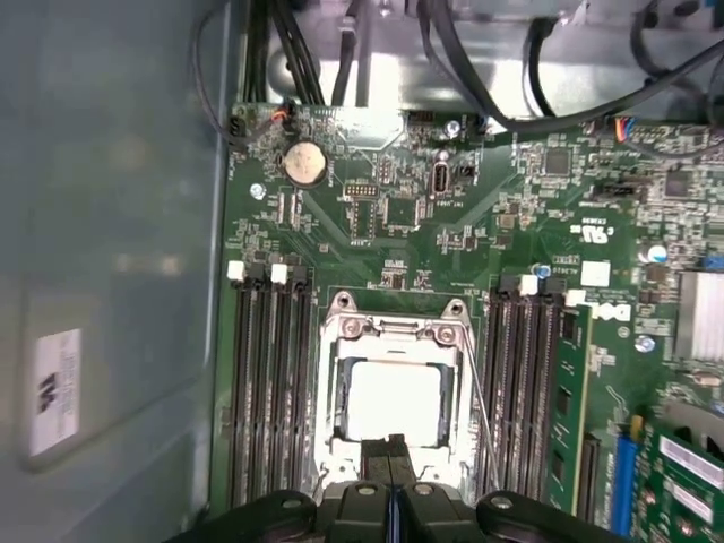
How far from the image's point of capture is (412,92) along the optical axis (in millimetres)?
233

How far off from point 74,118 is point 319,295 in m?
0.13

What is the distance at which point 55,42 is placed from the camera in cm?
10.8

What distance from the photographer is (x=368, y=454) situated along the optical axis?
14.2cm

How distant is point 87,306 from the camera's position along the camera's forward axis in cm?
12.8

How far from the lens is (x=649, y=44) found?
228mm

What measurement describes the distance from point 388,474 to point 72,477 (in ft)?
0.29

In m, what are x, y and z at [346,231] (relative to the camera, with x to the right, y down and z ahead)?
(-0.006, -0.022, 0.223)

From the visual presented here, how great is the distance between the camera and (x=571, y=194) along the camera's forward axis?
0.714ft

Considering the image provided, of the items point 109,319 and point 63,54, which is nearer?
point 63,54

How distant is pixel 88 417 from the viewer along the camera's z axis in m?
0.13

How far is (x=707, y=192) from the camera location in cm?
21.5

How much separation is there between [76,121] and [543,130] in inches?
7.41

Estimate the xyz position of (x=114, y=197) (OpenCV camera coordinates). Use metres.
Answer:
(-0.075, -0.024, 0.137)

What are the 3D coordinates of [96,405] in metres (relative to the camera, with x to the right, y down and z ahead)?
(-0.080, 0.039, 0.135)

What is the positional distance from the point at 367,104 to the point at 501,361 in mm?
148

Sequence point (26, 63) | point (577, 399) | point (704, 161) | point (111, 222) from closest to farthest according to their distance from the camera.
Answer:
point (26, 63)
point (111, 222)
point (577, 399)
point (704, 161)

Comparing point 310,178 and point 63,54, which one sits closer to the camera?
point 63,54

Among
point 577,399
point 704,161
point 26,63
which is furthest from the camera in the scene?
point 704,161

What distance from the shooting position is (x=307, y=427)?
0.23m

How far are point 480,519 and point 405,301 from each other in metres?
0.13

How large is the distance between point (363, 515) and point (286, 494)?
21 mm

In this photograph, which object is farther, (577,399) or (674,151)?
(674,151)
